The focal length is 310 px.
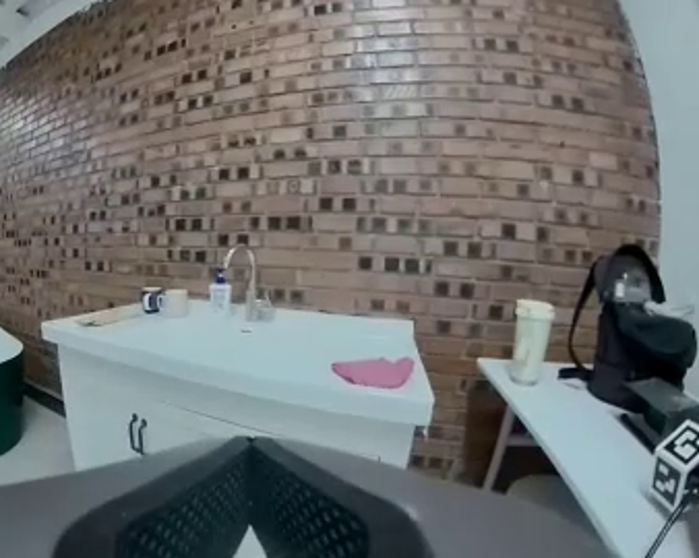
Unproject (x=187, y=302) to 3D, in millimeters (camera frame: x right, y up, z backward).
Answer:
(-581, -89, -1026)

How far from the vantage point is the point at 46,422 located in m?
1.11

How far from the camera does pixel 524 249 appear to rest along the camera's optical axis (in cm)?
97.9

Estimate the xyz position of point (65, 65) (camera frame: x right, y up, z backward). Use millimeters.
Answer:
(-1460, 1228, -1049)

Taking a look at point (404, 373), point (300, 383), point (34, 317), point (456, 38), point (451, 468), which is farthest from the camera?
point (34, 317)

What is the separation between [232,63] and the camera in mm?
993

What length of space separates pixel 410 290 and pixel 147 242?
3.338ft

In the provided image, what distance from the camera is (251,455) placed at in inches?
3.80

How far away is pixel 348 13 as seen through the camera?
37.34 inches

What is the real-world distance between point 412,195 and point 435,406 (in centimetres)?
69.0

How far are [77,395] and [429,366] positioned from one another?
111.0cm

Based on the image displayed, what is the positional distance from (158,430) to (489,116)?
1320mm

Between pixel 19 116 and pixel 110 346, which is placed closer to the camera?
pixel 110 346

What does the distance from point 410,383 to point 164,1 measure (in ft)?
5.85

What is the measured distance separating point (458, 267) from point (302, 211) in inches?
20.60

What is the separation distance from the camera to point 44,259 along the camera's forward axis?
1154 millimetres

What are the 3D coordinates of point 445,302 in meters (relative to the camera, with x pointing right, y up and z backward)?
(0.304, -0.074, -1.014)

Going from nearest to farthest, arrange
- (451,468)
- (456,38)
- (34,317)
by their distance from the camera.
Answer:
(456,38)
(451,468)
(34,317)

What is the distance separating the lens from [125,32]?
1010mm

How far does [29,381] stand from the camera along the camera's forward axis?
4.108 feet

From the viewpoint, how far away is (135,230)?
3.556ft

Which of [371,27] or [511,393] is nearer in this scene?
[511,393]

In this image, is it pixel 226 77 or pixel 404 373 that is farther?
pixel 226 77
